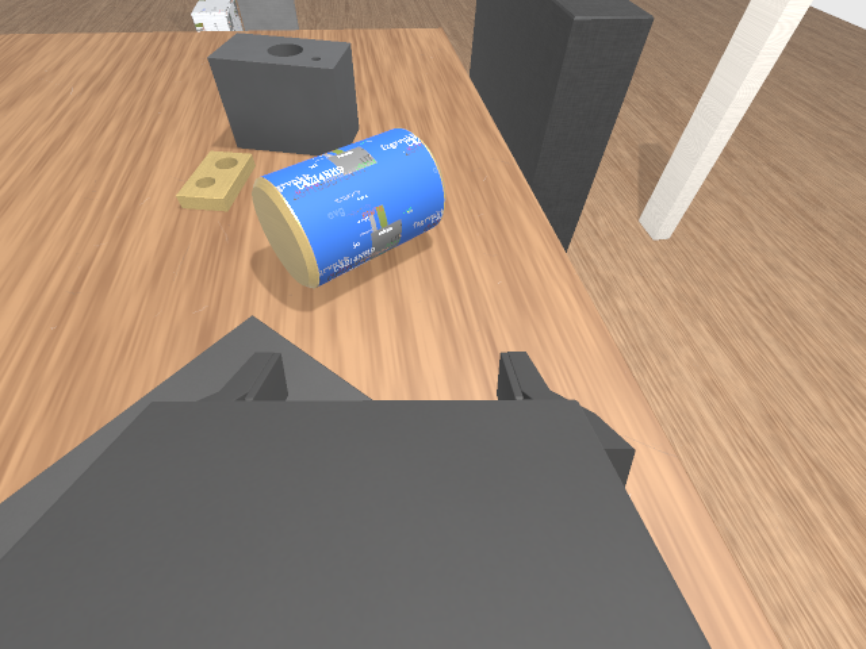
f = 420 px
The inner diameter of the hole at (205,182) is 1.5 cm.
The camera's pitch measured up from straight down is 39 deg.
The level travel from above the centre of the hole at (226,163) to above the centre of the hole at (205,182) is 3.0 cm.
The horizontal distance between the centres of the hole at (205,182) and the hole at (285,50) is 11.5 cm.
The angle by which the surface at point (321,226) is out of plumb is 35 deg.
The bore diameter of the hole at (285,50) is 3.0 cm.
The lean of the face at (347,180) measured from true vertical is 63 deg.
